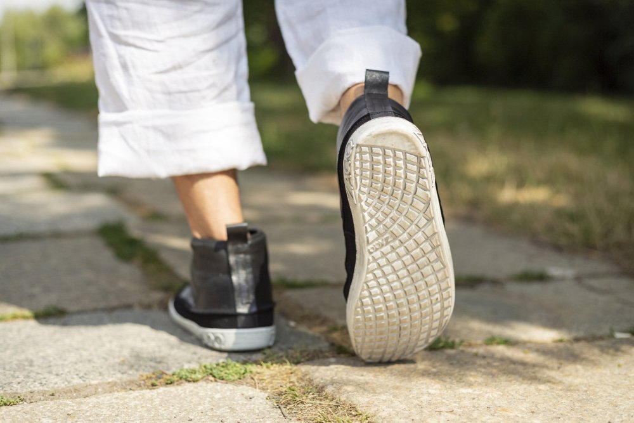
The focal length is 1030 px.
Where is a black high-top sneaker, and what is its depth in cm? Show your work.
Location: (390, 229)
Edges: (375, 72), (403, 356)
Span in pixels = √((403 − 375)² + (356 − 72)²) = 285 px
Physical span ≈ 27.4 cm
Distance = focal length × physical span ÷ span in pixels = 1030 × 27.4 ÷ 285 = 99.0 cm
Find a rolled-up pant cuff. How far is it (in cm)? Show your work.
Location: (191, 134)
Edges: (99, 146), (259, 136)
Span in pixels = √((259 − 99)² + (146 − 136)²) = 160 px
Physical span ≈ 16.9 cm
Distance = focal length × physical span ÷ span in pixels = 1030 × 16.9 ÷ 160 = 108.8 cm
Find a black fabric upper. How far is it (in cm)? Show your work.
Location: (229, 281)
Edges: (212, 327), (245, 223)
Span in pixels = √((245 − 212)² + (327 − 223)²) = 109 px
Physical span ≈ 11.8 cm
Distance = focal length × physical span ÷ span in pixels = 1030 × 11.8 ÷ 109 = 111.5 cm
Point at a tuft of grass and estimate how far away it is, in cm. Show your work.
Location: (201, 373)
Edges: (142, 378), (256, 367)
Span in pixels = √((256 − 142)² + (378 − 367)²) = 115 px
Physical span ≈ 11.5 cm
Distance = focal length × physical span ÷ span in pixels = 1030 × 11.5 ÷ 115 = 103.0 cm
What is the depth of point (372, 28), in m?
1.070
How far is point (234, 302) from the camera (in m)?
1.106
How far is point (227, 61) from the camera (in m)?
1.114
